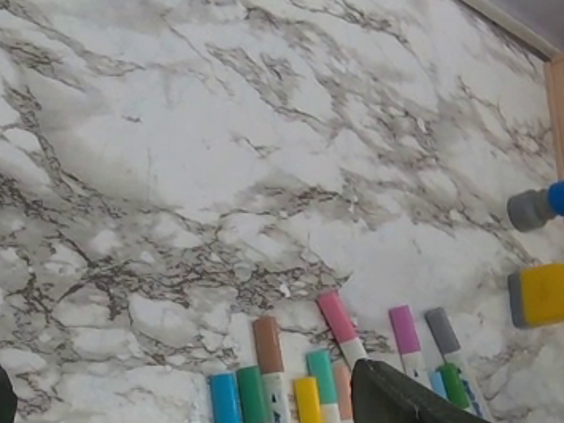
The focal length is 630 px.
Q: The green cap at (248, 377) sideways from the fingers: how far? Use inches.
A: right 1.1 inches
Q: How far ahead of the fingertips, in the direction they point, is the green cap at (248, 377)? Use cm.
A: 9.5 centimeters
